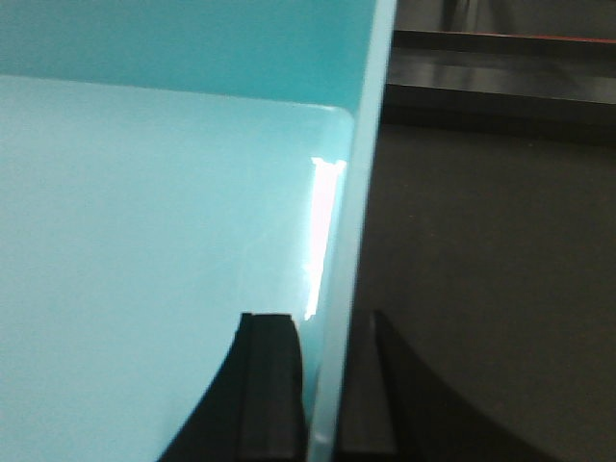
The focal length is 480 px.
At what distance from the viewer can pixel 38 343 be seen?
7.04 inches

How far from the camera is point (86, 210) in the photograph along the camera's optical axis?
7.87 inches

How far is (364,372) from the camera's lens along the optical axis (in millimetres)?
90

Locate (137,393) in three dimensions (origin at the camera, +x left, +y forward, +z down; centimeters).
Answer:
(6.0, 16.9, 6.3)

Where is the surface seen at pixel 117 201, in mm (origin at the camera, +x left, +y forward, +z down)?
(79, 200, -6)

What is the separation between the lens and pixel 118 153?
207mm

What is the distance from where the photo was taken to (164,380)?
170 mm

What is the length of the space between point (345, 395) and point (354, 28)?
125 mm

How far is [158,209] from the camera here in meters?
0.199

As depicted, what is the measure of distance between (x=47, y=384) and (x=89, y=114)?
0.115 metres

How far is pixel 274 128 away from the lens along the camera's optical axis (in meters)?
0.212

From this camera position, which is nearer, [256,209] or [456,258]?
[256,209]

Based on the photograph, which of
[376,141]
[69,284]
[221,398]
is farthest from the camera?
[376,141]

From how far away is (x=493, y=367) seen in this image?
49.1 cm

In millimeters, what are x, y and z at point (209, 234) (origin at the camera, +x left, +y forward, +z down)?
(40, 195, 7)

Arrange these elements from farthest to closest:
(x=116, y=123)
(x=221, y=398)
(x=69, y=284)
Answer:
(x=116, y=123) > (x=69, y=284) > (x=221, y=398)

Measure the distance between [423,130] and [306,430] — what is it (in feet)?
2.479

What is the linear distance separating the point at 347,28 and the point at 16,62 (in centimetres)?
15.7

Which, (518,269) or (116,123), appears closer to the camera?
(116,123)

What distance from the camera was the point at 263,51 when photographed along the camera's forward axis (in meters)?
0.195

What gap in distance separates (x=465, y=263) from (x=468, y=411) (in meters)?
0.553

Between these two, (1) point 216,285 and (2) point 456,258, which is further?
(2) point 456,258
